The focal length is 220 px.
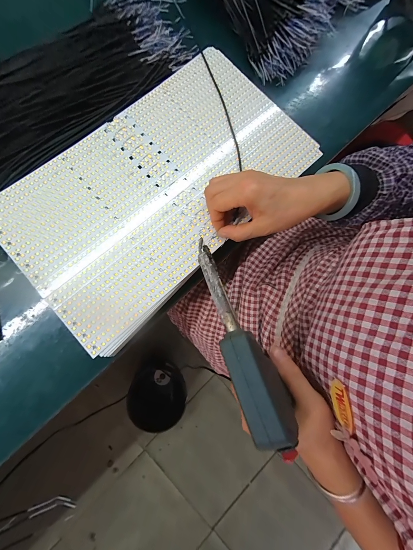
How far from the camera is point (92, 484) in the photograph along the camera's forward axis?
0.890 meters

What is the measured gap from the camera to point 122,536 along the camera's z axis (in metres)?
0.937

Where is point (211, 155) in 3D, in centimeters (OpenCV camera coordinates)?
(0.6, -17.5, 30.6)

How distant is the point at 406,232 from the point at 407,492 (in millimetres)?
188

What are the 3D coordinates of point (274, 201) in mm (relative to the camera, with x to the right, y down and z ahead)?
(69, -79, 232)

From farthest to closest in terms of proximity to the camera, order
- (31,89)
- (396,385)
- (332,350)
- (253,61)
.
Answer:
(253,61), (31,89), (332,350), (396,385)

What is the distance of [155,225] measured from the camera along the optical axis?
0.933 feet

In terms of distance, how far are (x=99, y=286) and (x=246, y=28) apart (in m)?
0.489

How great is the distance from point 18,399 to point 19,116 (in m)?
0.373

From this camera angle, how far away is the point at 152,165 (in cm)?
29.2

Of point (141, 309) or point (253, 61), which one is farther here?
point (253, 61)

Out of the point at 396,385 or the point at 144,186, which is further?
the point at 144,186

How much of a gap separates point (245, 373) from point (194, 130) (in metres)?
0.313

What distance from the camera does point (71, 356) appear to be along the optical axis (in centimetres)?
29.3

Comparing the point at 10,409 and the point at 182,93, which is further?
the point at 182,93

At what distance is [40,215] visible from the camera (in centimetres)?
26.2

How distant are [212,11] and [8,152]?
1.413 feet

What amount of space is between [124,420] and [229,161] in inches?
41.13

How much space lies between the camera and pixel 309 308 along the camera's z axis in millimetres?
324

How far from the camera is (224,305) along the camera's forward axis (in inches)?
8.28

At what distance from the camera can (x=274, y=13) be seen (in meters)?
0.330

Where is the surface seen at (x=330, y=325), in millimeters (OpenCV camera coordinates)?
(117, 45, 227)

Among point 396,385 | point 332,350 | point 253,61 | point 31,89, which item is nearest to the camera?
point 396,385
